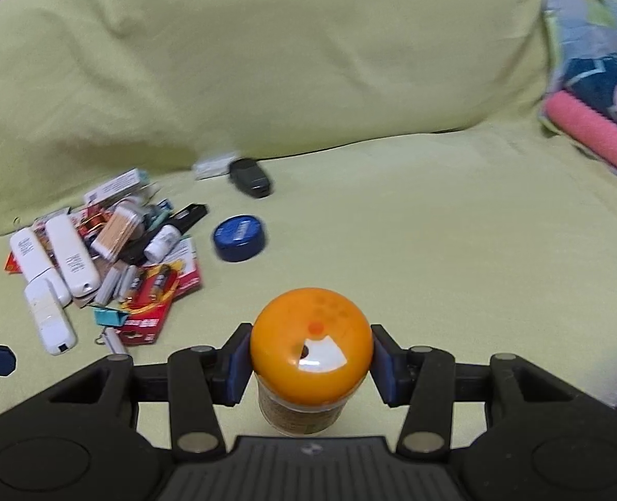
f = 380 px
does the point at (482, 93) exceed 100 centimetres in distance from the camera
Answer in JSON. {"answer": false}
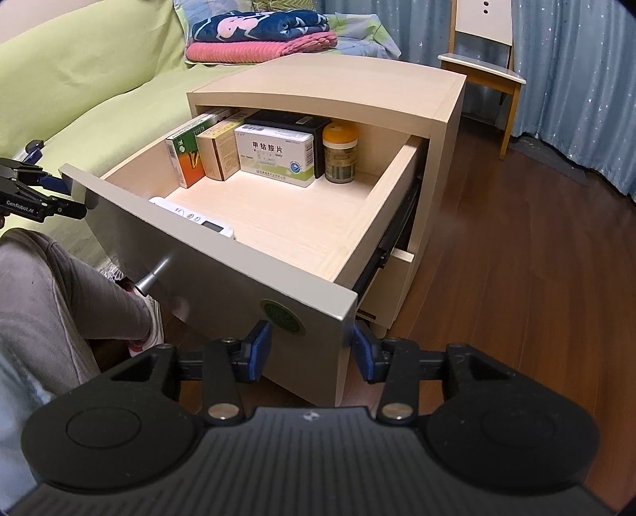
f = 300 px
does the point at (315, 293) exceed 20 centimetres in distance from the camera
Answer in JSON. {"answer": false}
